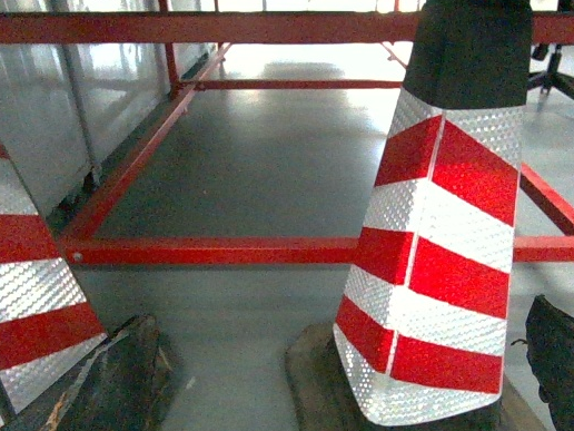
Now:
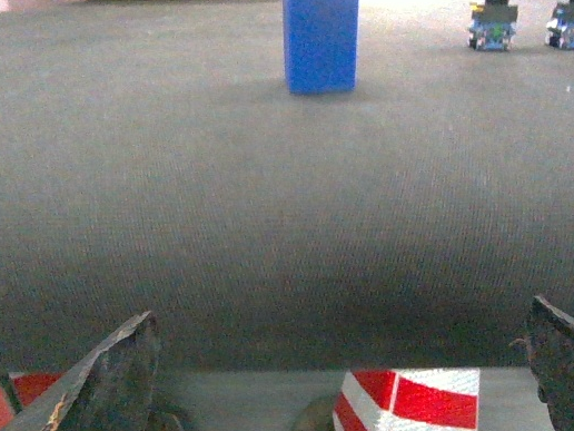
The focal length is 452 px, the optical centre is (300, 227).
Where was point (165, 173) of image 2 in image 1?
out of view
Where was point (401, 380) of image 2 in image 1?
[419, 241]
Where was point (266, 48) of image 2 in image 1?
out of view
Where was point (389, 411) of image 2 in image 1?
[405, 286]
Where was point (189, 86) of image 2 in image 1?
out of view
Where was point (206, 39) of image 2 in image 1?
out of view
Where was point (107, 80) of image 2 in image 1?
out of view
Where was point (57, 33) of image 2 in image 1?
out of view
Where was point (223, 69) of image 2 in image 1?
out of view
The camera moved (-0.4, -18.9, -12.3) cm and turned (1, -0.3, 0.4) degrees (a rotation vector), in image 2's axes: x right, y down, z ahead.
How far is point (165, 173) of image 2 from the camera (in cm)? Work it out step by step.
Same point in image 1: out of view, so can't triangulate
Estimated depth ≈ 20.1 cm
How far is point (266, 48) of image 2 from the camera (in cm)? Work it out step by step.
Same point in image 1: out of view, so can't triangulate
Estimated depth ≈ 44.6 cm
